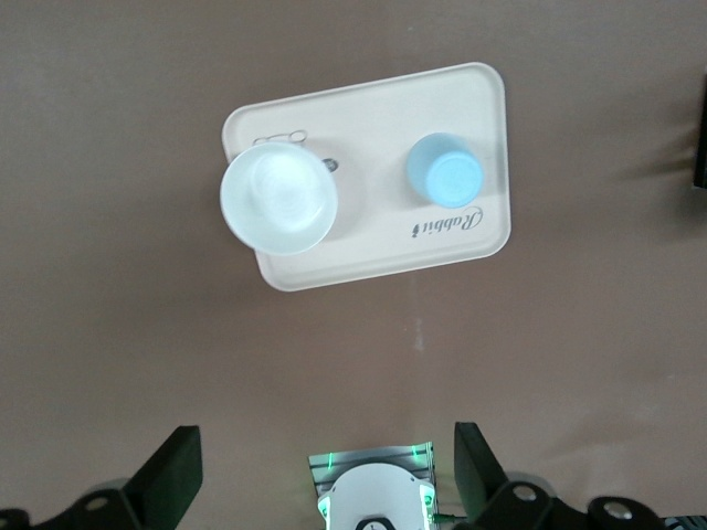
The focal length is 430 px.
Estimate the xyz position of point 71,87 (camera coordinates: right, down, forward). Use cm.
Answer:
(-29.9, -19.1, 44.4)

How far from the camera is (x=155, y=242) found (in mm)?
512

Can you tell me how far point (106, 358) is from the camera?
571 millimetres

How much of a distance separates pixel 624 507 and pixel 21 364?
70.1cm

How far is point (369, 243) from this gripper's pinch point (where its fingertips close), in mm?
369

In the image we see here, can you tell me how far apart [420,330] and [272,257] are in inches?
8.50

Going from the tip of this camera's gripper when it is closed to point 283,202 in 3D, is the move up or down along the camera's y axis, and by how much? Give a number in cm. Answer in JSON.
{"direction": "up", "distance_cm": 13.8}

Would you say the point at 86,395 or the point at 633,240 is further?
the point at 86,395

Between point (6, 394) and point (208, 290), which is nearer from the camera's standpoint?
point (208, 290)

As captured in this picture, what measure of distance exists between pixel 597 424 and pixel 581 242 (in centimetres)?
30.3

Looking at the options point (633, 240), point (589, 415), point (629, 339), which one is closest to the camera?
point (633, 240)

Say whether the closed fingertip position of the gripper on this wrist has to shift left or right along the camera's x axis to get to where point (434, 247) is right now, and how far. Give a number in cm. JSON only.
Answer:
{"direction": "right", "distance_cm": 10.5}

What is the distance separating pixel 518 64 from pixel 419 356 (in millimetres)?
372

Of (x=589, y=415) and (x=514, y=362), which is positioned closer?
(x=514, y=362)

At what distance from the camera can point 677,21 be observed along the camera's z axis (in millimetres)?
439

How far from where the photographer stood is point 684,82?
46.2 cm

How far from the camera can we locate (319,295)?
54.6 centimetres

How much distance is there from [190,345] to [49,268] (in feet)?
0.630

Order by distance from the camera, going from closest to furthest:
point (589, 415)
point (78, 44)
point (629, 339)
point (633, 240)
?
point (78, 44)
point (633, 240)
point (629, 339)
point (589, 415)

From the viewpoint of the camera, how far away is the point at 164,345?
1.855 ft

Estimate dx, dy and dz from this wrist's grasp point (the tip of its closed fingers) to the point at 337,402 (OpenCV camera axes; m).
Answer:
(-0.017, 0.127, 0.447)

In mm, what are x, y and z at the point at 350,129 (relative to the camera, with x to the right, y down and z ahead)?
(-7, -154, 469)

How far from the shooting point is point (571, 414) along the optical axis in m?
0.634

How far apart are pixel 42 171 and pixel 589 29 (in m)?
0.610

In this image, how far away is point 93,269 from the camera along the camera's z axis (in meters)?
0.523

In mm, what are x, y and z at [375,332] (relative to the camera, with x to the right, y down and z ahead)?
(24, 84, 570)

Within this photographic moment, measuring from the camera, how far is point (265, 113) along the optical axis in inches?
18.07
